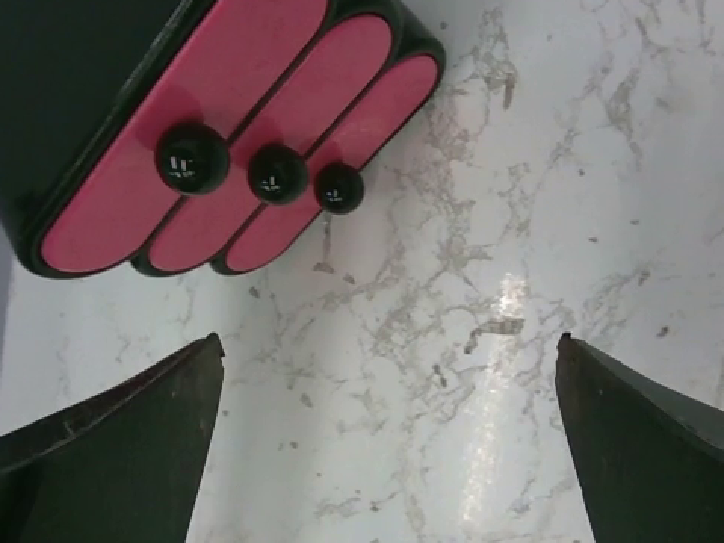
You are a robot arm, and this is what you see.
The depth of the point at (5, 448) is 8.6 cm.
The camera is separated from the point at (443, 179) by 35.8 cm.
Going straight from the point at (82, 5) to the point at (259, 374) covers 26.2 cm.
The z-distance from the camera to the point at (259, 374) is 42.9 cm.
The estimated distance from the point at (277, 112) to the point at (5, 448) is 21.8 cm.
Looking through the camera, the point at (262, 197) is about 29.8 cm away.
